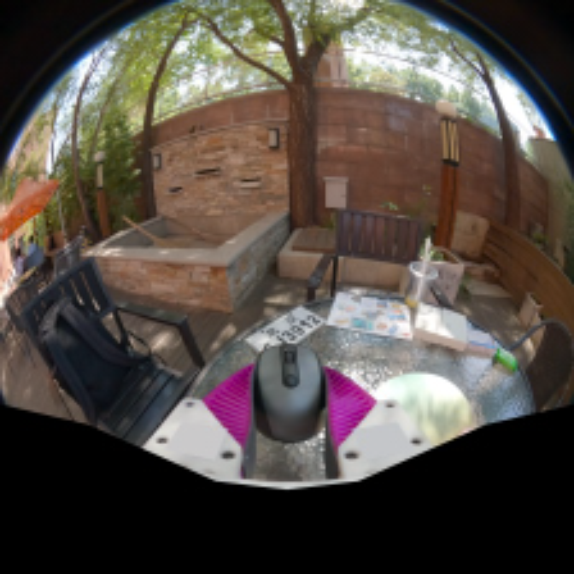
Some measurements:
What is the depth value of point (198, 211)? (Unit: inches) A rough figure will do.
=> Point (198, 211) sits 136 inches from the camera.
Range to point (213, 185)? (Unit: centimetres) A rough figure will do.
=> Relative to the camera, point (213, 185) sits at a depth of 319 centimetres.
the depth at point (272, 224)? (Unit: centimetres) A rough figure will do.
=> From where the picture was taken, point (272, 224) is about 249 centimetres away.
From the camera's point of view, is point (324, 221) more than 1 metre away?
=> yep
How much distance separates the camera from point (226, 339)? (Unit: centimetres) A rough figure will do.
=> From the viewpoint of this photo, point (226, 339) is 152 centimetres away.
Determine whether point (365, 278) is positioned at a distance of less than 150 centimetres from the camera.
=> nope
